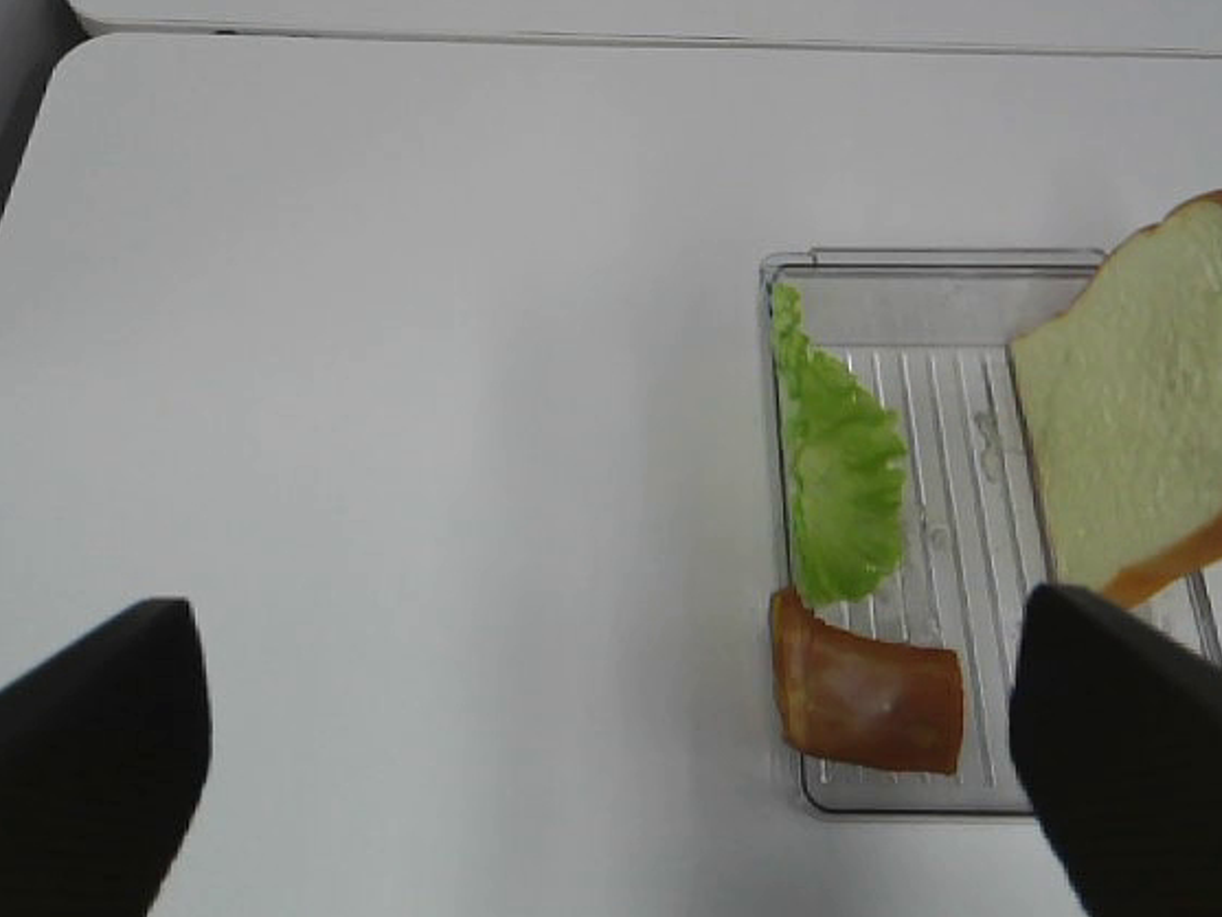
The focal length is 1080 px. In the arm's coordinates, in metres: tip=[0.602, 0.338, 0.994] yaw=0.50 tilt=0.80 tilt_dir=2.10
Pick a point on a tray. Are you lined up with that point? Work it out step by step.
Tray: at (922, 321)
Where the gripper would land if lowered straight down: (610, 817)
Gap right in the picture ~ 0.123 m
Gap up in the picture ~ 0.183 m
Picture right, in the arm's axes = (cos(yaw), sin(yaw)) = (cos(0.50), sin(0.50)) = (0.878, 0.479)
Picture up, in the arm's axes = (-sin(yaw), cos(yaw)) = (-0.479, 0.878)
Move = gap right * picture right + gap up * picture up = 0.123 * (0.878, 0.479) + 0.183 * (-0.479, 0.878) = (0.020, 0.220) m
Target = tip + move = (0.602, 0.338) + (0.020, 0.220) = (0.622, 0.558) m
Distance to move = sqrt(0.020**2 + 0.220**2) = 0.221 m
Lined up (within 0.02 m)? 0.221 >= 0.02, so no
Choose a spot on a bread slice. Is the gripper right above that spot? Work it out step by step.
Bread slice: at (1166, 393)
Where the gripper would land if lowered straight down: (610, 817)
Gap right in the picture ~ 0.170 m
Gap up in the picture ~ 0.118 m
Picture right, in the arm's axes = (cos(yaw), sin(yaw)) = (cos(0.50), sin(0.50)) = (0.878, 0.479)
Picture up, in the arm's axes = (-sin(yaw), cos(yaw)) = (-0.479, 0.878)
Move = gap right * picture right + gap up * picture up = 0.170 * (0.878, 0.479) + 0.118 * (-0.479, 0.878) = (0.093, 0.185) m
Target = tip + move = (0.602, 0.338) + (0.093, 0.185) = (0.695, 0.523) m
Distance to move = sqrt(0.093**2 + 0.185**2) = 0.207 m
Lined up (within 0.02 m)? 0.207 >= 0.02, so no
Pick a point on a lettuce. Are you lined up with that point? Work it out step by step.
Lettuce: at (843, 448)
Where the gripper would land if lowered straight down: (610, 817)
Gap right in the picture ~ 0.087 m
Gap up in the picture ~ 0.129 m
Picture right, in the arm's axes = (cos(yaw), sin(yaw)) = (cos(0.50), sin(0.50)) = (0.878, 0.479)
Picture up, in the arm's axes = (-sin(yaw), cos(yaw)) = (-0.479, 0.878)
Move = gap right * picture right + gap up * picture up = 0.087 * (0.878, 0.479) + 0.129 * (-0.479, 0.878) = (0.015, 0.155) m
Target = tip + move = (0.602, 0.338) + (0.015, 0.155) = (0.617, 0.493) m
Distance to move = sqrt(0.015**2 + 0.155**2) = 0.156 m
Lined up (within 0.02 m)? 0.156 >= 0.02, so no
